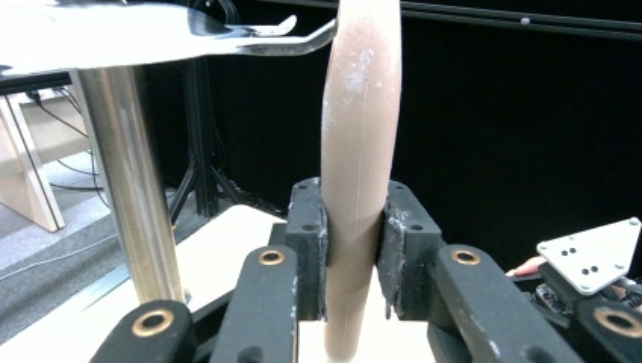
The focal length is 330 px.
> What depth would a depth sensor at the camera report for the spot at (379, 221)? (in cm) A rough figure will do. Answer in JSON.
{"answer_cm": 9}
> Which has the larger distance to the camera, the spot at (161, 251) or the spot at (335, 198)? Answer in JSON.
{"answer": "spot at (161, 251)"}
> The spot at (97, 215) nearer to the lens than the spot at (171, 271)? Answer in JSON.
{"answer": false}
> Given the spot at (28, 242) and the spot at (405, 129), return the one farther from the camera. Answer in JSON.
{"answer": "spot at (28, 242)"}
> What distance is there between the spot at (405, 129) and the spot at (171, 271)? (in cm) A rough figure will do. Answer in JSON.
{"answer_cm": 102}
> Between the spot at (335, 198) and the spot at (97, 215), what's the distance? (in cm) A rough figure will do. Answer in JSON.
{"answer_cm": 186}
